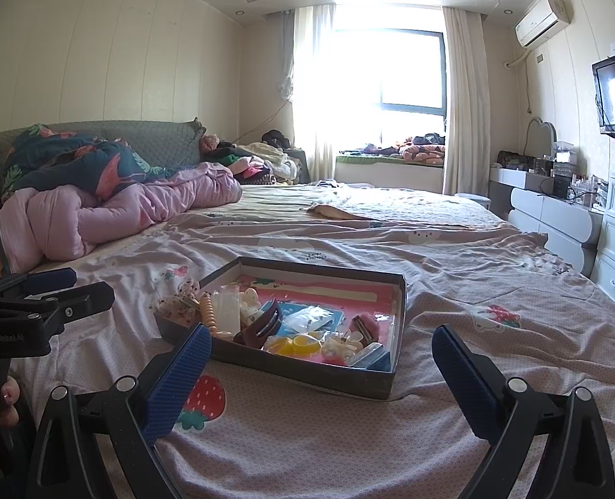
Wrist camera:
For this image, determine the depth of the shallow grey cardboard box seen at (305, 377). Use inches. Around 9.8 inches.
Compute the depth of the spot at (364, 375) in camera coordinates. Use inches. 8.9 inches or so.
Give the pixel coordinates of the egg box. I can't find the egg box in this picture.
Compute the depth of the spot at (334, 122) in camera coordinates. Use inches. 109.5 inches or so.
